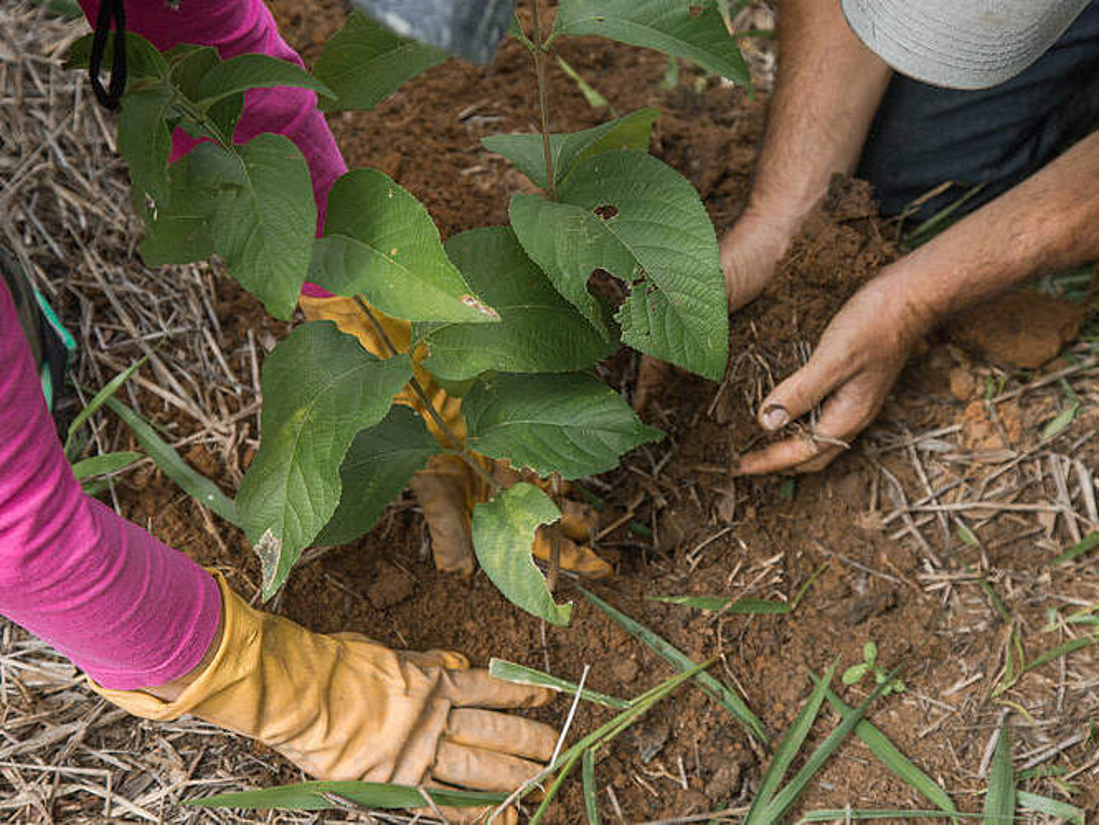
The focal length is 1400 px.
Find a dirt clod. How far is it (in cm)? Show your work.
Position in the image: (1018, 329)
Edges: (949, 335), (1083, 320)
Apparent span = sqrt((1083 - 949)^2 + (335 - 320)^2) = 135 px
Physical span: about 8.0 cm
Depth = focal length * physical span / apparent span = 1400 * 8.0 / 135 = 83.0 cm
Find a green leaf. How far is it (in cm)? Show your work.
Position in the image: (344, 791)
Edges: (185, 804), (502, 794)
Apparent span = sqrt((502 - 185)^2 + (804 - 794)^2) = 317 px
Physical span: about 15.5 cm
Depth = focal length * physical span / apparent span = 1400 * 15.5 / 317 = 68.5 cm
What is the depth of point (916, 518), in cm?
81.4
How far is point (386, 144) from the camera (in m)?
0.878
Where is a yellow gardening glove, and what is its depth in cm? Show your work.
Position in the image: (449, 471)
Edges: (304, 296), (588, 576)
Apparent span = sqrt((588 - 304)^2 + (576 - 296)^2) = 399 px
Physical span: about 21.9 cm
Depth = focal length * physical span / apparent span = 1400 * 21.9 / 399 = 76.8 cm
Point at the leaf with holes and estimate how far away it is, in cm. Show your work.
Position in the image: (309, 438)
Edges: (263, 593), (349, 335)
Apparent span = sqrt((349 - 263)^2 + (593 - 335)^2) = 272 px
Physical span: about 11.7 cm
Depth = focal length * physical span / apparent span = 1400 * 11.7 / 272 = 60.2 cm
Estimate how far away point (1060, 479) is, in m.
0.806
